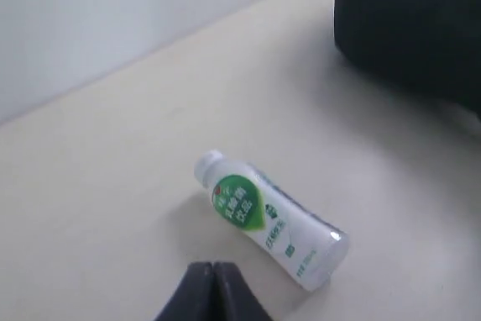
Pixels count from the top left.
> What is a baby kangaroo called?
A joey.
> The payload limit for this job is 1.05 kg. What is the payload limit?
The payload limit is 1.05 kg.
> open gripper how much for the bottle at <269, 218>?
Close to 57 mm.
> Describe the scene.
A white bottle with a green label patch lies on its side on a plain, pale surface. A large dark object is partly visible at the top right, and a dark shape, probably part of the gripper, pokes in at the bottom edge. The image is slightly blurry.
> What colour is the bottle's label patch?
Green with white writing.
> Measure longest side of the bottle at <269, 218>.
About 183 mm.
